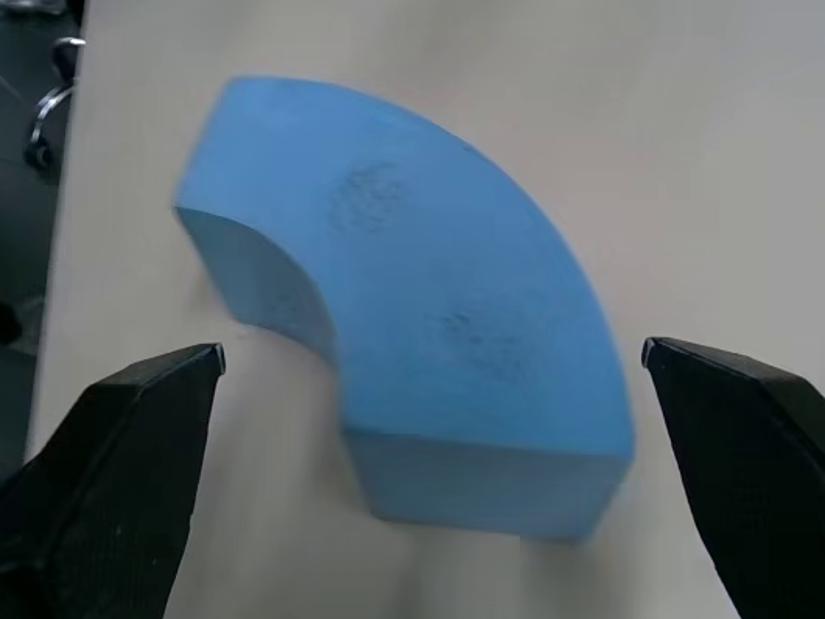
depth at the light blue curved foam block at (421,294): 11 cm.
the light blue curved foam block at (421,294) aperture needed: 5 cm.
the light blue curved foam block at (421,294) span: 12 cm.
